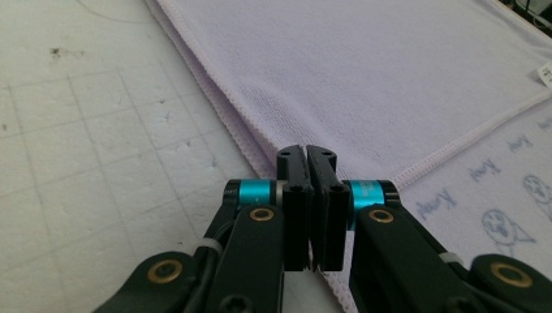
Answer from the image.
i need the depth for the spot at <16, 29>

Depth: 5.0 inches.

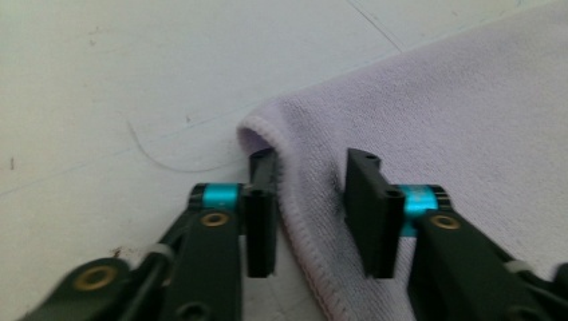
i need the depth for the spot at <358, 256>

Depth: 3.4 inches.

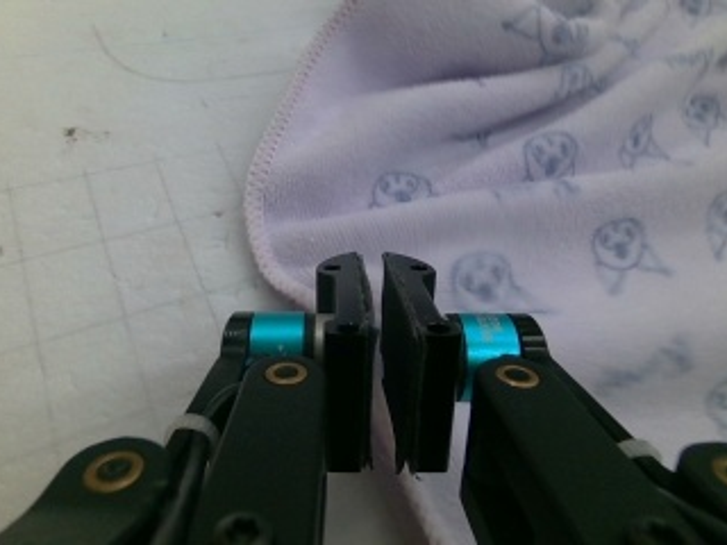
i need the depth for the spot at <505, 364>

Depth: 2.8 inches.

